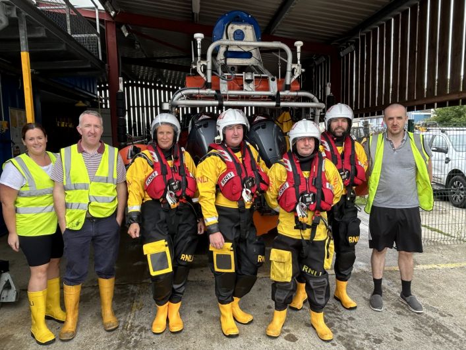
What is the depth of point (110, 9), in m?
5.465
